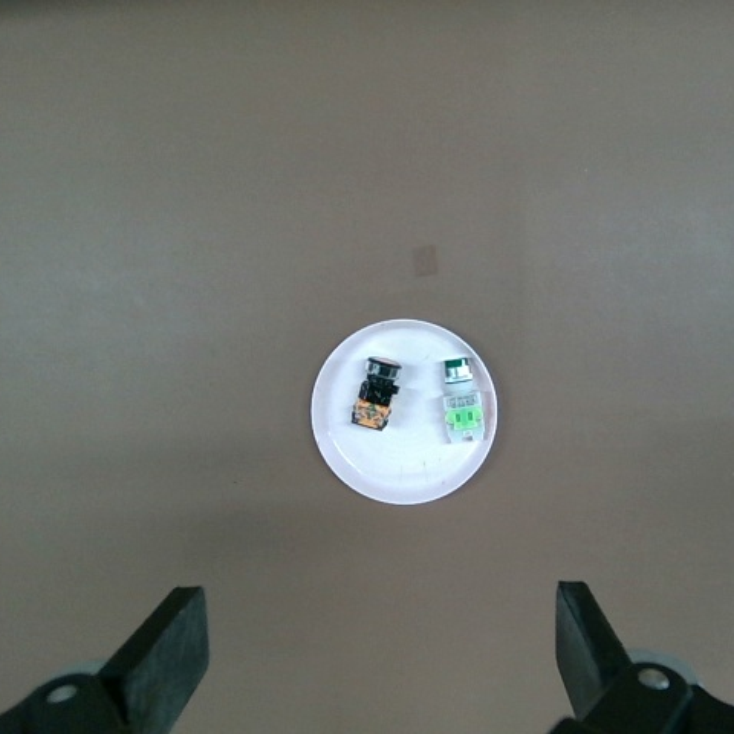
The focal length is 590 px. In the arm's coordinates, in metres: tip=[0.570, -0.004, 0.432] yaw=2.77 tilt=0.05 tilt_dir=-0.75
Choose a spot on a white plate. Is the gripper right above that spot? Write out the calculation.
White plate: at (405, 462)
Where the gripper would land: (431, 404)
Gap right in the picture ≈ -0.027 m
Gap up in the picture ≈ -0.060 m
Picture right, in the arm's axes = (cos(yaw), sin(yaw)) = (cos(2.77), sin(2.77)) = (-0.932, 0.363)
Picture up, in the arm's axes = (-sin(yaw), cos(yaw)) = (-0.363, -0.932)
Move = gap right × picture right + gap up × picture up = -0.027 × (-0.932, 0.363) + (-0.060) × (-0.363, -0.932) = (0.047, 0.046) m
New position = tip + move = (0.570, -0.004) + (0.047, 0.046) = (0.617, 0.042) m
Length of the move = √(0.047² + 0.046²) = 0.066 m
Lined up (within 0.02 m)? 0.066 ≥ 0.02, so no
